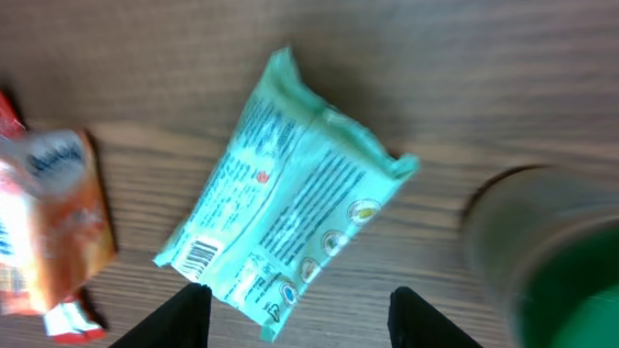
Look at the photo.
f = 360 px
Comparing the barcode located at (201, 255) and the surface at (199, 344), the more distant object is the barcode located at (201, 255).
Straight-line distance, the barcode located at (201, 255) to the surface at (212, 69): 0.089 m.
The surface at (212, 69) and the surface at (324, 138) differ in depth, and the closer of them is the surface at (324, 138).
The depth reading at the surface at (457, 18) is 0.149 m.
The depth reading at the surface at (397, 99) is 0.161 m.
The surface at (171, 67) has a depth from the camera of 0.167 m.
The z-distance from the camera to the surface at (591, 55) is 0.148 m.
